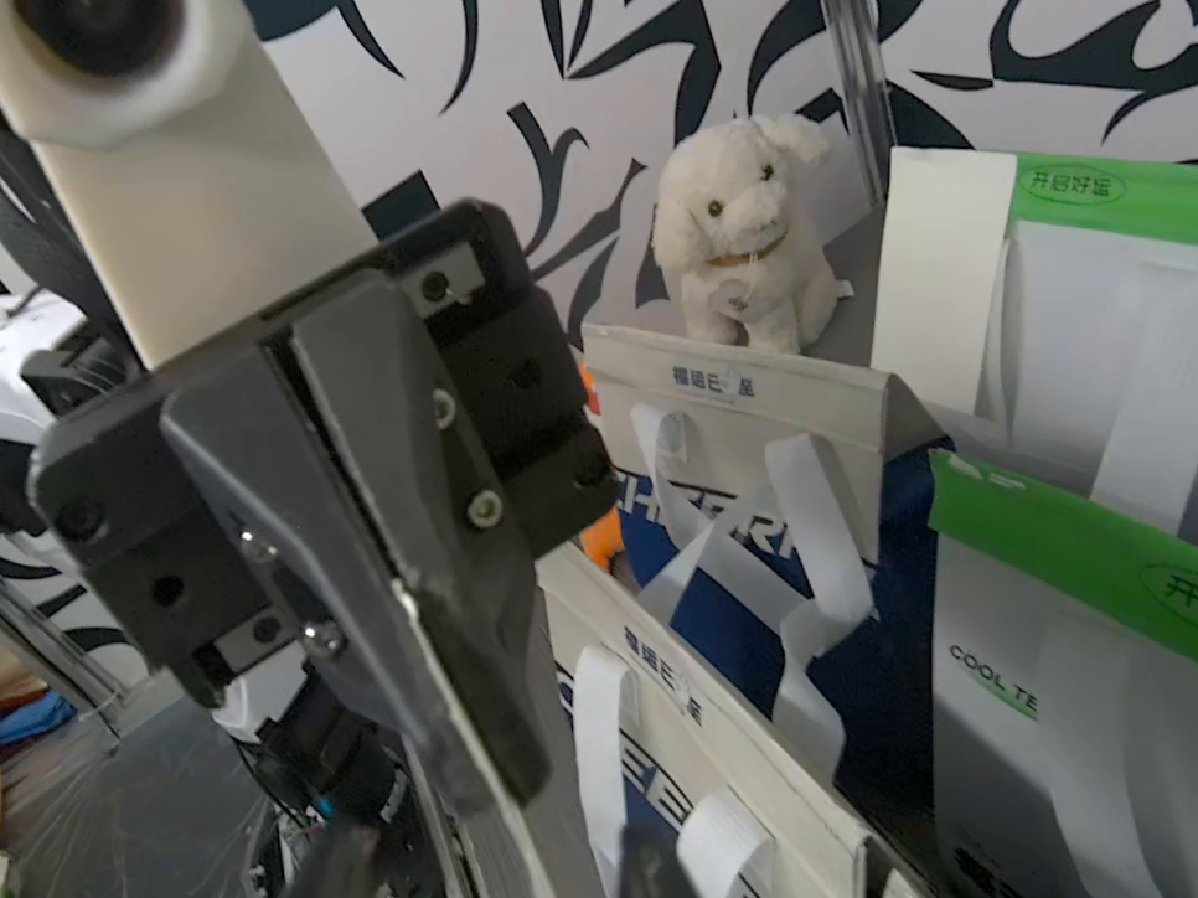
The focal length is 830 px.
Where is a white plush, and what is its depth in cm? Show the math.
Pixel: (737, 244)
Edge pixels: (652, 238), (813, 234)
Span in the image = sqrt((813 - 652)^2 + (238 - 234)^2) = 161 px
Actual span ≈ 15.5 cm
Distance = focal length * actual span / span in the image = 830 * 15.5 / 161 = 79.9 cm
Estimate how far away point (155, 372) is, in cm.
15.3
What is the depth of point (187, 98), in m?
0.134
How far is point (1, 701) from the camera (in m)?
0.941
